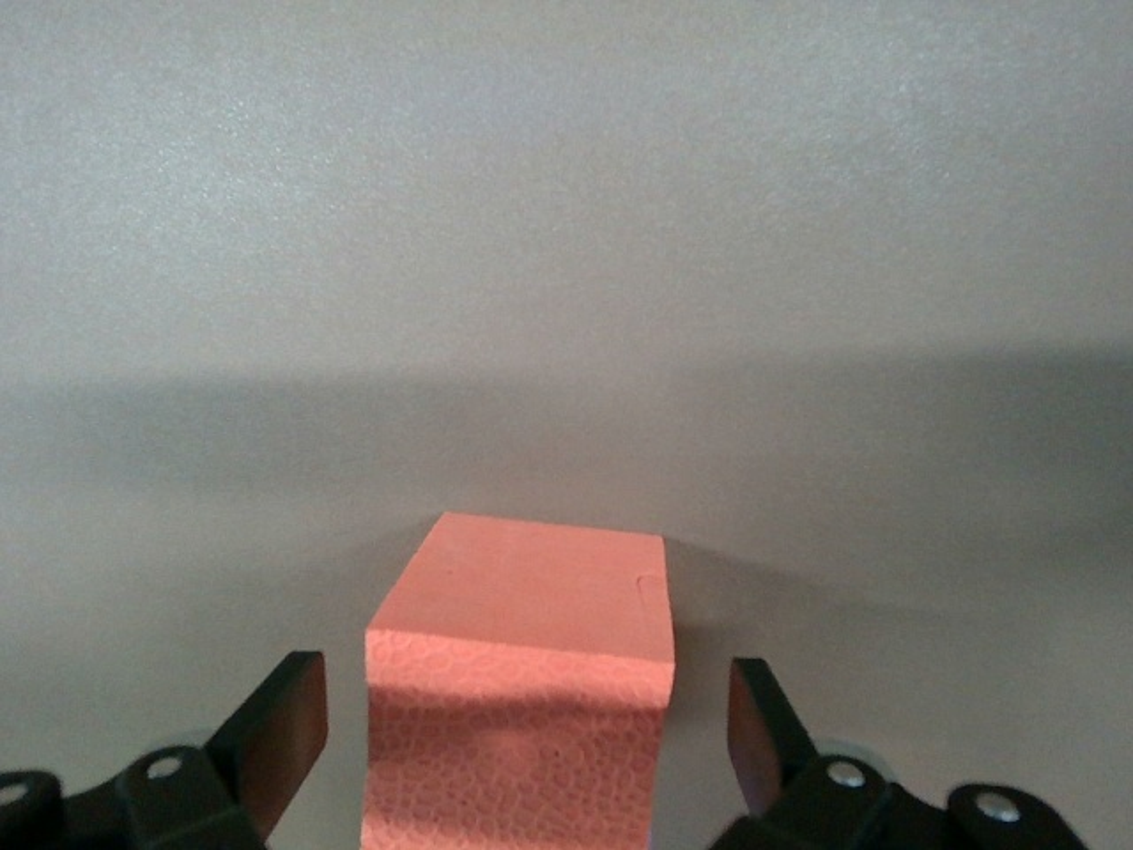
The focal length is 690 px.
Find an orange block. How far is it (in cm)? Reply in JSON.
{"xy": [524, 656], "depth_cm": 12.8}
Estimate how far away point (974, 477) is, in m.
0.171
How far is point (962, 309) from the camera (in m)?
0.162
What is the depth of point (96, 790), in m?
0.106
